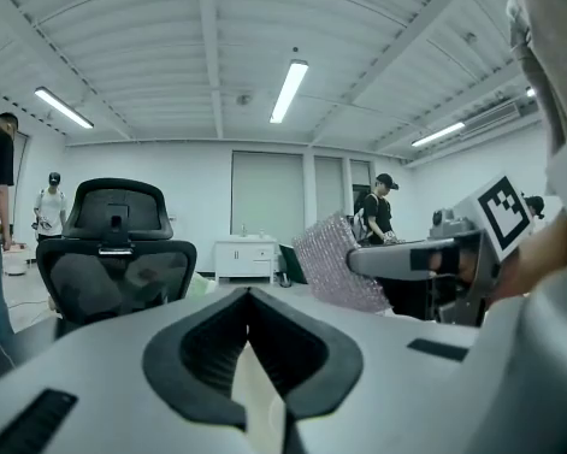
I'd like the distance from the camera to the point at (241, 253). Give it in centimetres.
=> 296 cm
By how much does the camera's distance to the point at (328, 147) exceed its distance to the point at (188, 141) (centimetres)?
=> 96 cm
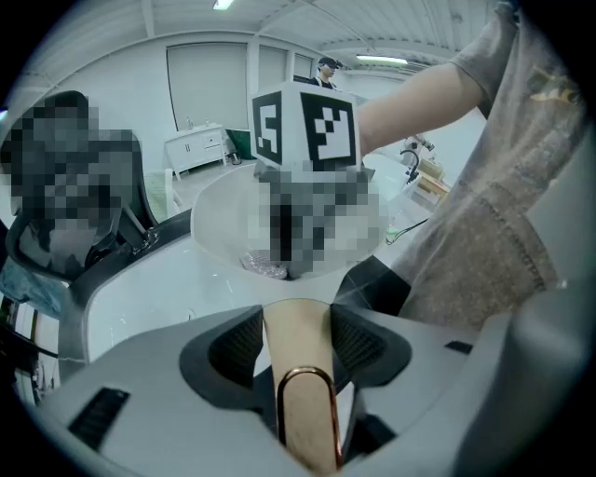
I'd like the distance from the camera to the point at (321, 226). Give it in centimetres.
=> 14 cm
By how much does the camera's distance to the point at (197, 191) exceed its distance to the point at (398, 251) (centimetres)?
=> 55 cm
